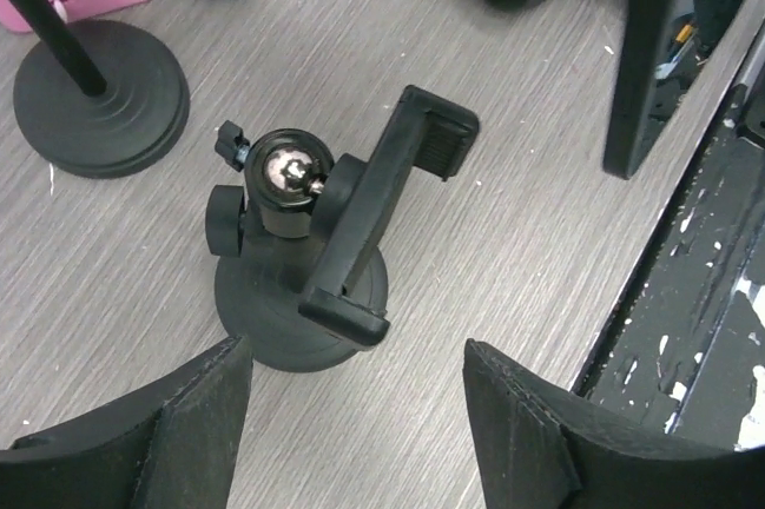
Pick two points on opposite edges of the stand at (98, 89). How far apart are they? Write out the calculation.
Real size ~ 11.1 cm
Endpoints: (14, 89), (188, 89)
Apparent size = 188 - 14 = 174 px
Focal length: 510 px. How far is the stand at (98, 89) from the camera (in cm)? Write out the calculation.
Depth = focal length * real size / apparent size = 510 * 11.1 / 174 = 32.5 cm
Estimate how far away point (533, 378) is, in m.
0.11
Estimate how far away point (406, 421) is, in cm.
33.4
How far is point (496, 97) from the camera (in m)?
0.38
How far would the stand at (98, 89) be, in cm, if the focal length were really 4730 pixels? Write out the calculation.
Depth = focal length * real size / apparent size = 4730 * 11.1 / 174 = 301.7 cm
